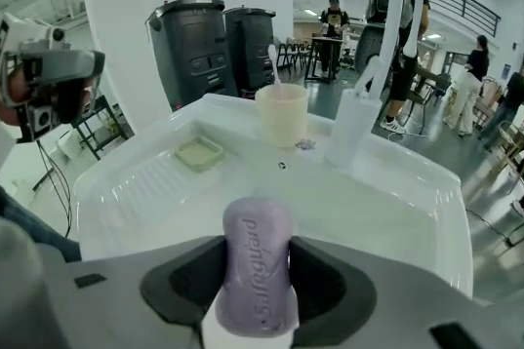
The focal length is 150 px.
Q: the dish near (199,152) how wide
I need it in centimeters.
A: approx. 8.7 centimeters
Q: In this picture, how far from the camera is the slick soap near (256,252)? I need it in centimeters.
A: approx. 8.1 centimeters
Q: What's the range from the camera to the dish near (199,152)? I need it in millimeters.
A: approx. 340 millimeters
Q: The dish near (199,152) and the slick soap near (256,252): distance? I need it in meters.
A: approx. 0.310 meters
